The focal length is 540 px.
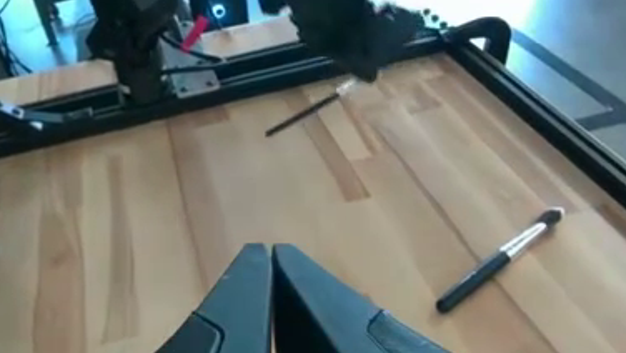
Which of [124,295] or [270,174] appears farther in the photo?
[270,174]

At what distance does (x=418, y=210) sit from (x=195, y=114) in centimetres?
27.8

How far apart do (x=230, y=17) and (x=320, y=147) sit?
178.7 centimetres

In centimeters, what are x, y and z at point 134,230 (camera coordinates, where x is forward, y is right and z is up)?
(48.2, -16.5, -5.0)

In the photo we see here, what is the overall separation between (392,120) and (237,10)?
69.44 inches

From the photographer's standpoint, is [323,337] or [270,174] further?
[270,174]

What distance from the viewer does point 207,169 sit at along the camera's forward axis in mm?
544

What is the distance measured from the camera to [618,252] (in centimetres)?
45.4

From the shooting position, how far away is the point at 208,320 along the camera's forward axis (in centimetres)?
7.1

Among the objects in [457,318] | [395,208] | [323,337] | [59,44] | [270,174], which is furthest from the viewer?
[59,44]

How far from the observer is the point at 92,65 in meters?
0.712

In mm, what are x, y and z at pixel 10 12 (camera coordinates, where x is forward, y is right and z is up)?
(2525, -1519, 831)

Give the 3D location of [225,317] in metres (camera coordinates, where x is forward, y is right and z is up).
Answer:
(0.072, -0.012, -0.019)

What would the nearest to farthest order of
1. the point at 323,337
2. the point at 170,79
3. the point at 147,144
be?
the point at 323,337 → the point at 147,144 → the point at 170,79

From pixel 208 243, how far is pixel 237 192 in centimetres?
6.8

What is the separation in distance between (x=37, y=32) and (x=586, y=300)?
9.302ft

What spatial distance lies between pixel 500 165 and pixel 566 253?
109 millimetres

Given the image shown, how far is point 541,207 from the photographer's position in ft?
1.616

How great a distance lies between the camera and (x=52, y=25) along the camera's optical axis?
2.541 metres

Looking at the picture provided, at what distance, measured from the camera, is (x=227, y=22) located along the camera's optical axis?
2.212m

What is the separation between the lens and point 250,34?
29.19 inches

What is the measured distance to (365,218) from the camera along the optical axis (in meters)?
0.487

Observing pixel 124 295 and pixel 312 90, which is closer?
pixel 124 295
